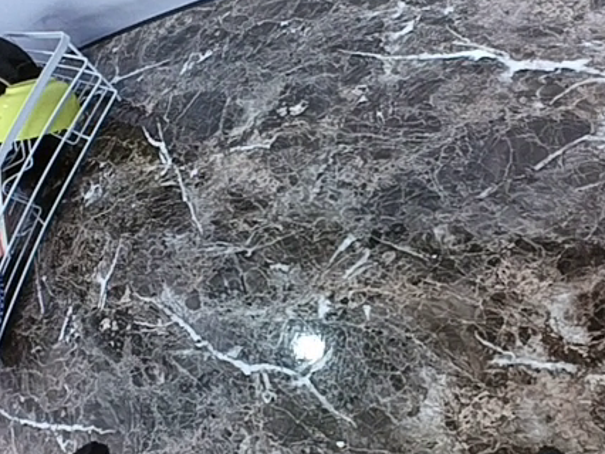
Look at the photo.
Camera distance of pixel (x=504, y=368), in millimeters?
Somewhere near 241 millimeters.
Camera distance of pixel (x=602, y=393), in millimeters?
Somewhere near 209 millimeters.
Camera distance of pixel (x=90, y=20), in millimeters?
Somewhere near 642 millimeters.
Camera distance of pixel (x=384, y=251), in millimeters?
Somewhere near 303 millimeters.
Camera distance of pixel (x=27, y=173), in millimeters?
Somewhere near 467 millimeters.
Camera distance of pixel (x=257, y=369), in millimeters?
Somewhere near 320 millimeters.
